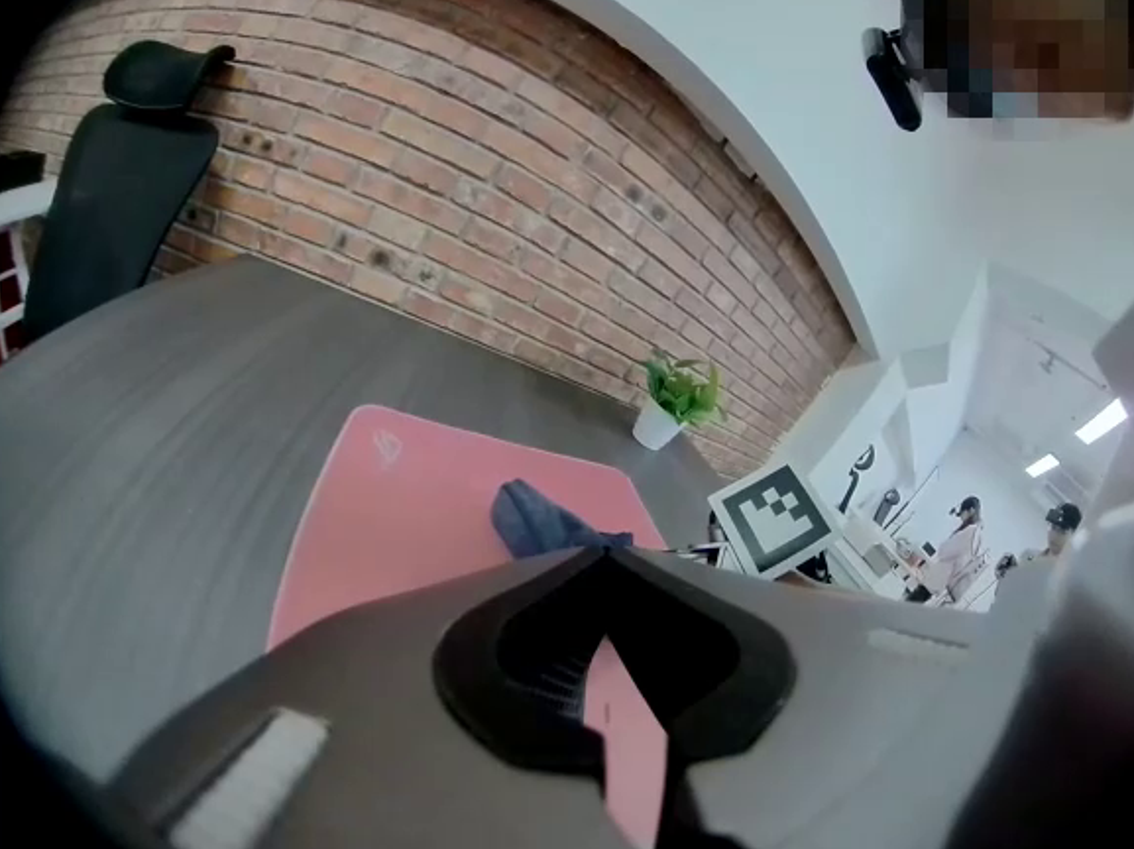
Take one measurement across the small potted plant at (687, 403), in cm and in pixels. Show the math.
Actual span ~ 15.5 cm
Opposite edges: (650, 398), (722, 409)
Apparent span = sqrt((722 - 650)**2 + (409 - 398)**2) = 73 px
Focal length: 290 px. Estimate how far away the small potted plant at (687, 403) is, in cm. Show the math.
Distance = focal length * actual span / apparent span = 290 * 15.5 / 73 = 61.6 cm
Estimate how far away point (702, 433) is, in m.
1.00
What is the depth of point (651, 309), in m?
0.70
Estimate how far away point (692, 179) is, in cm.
55.3
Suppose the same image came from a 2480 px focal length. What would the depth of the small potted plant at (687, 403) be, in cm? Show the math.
Distance = focal length * actual span / apparent span = 2480 * 15.5 / 73 = 526.6 cm
